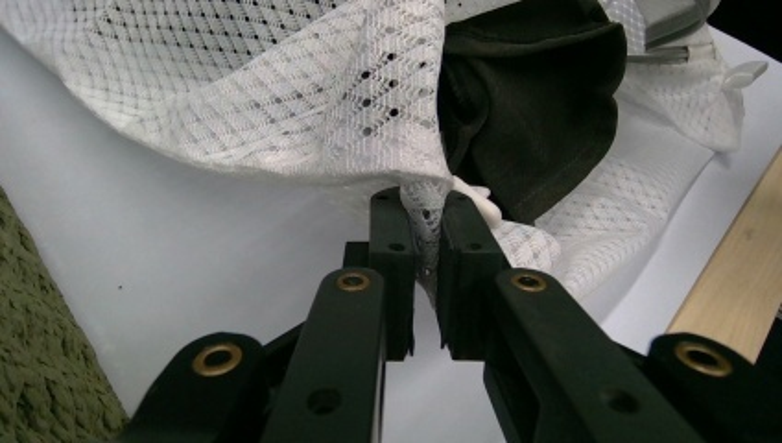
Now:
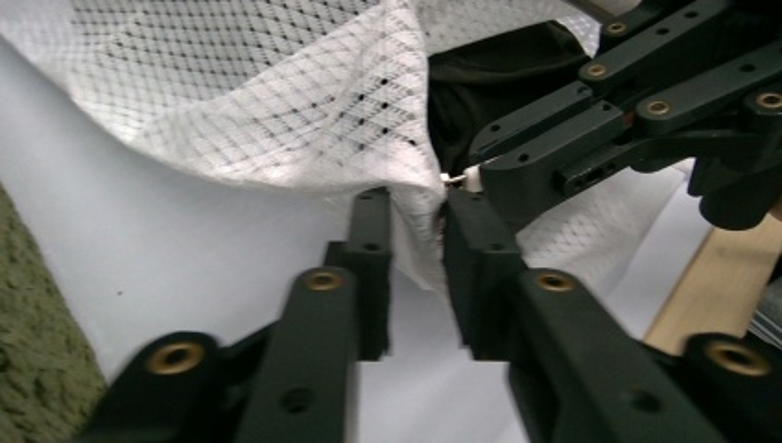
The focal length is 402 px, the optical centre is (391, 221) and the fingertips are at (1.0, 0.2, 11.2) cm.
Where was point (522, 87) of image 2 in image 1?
[546, 59]
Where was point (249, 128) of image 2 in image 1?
[250, 113]
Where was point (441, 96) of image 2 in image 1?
[456, 71]
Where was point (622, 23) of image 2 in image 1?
out of view
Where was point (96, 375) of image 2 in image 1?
[97, 377]
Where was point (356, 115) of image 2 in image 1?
[360, 95]
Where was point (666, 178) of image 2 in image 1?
[696, 152]
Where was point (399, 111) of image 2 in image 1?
[409, 88]
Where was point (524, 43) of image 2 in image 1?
[547, 11]
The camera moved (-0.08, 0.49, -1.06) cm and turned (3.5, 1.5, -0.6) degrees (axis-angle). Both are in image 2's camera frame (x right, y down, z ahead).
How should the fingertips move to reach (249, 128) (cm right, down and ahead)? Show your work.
In image 1: (250, 113)
Lens distortion: small
With the camera's turn undone = (250, 113) rotated by (-3.5, -1.5, 0.6) degrees = (241, 137)
Shift in y = 137 - 128 = 9 px, too small to triangulate
Depth ~ 15.0 cm
Right of the camera = (x - centre x) * depth / focal length = (249 - 391) * 15.0 / 402 = -5.3 cm
Down from the camera = (y - centre y) * depth / focal length = (128 - 221) * 15.0 / 402 = -3.5 cm
Offset = (right, down, depth) - fingertips = (-5.3, -3.5, 15.0) - (1.0, 0.2, 11.2) = (-6.3, -3.7, 3.8) cm
Would closing now pinch that exact spot? no
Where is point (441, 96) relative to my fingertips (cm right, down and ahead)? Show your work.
In image 1: (456, 71)
Lens distortion: small
With the camera's turn undone = (456, 71) rotated by (-3.5, -1.5, 0.6) degrees = (445, 100)
Shift in x = 445 - 441 = 4 px, too small to triangulate
Depth ~ 19.4 cm
Right of the camera = (x - centre x) * depth / focal length = (441 - 391) * 19.4 / 402 = 2.4 cm
Down from the camera = (y - centre y) * depth / focal length = (96 - 221) * 19.4 / 402 = -6.0 cm
Offset = (right, down, depth) - fingertips = (2.4, -6.0, 19.4) - (1.0, 0.2, 11.2) = (1.4, -6.2, 8.2) cm
Would closing now pinch that exact spot? no
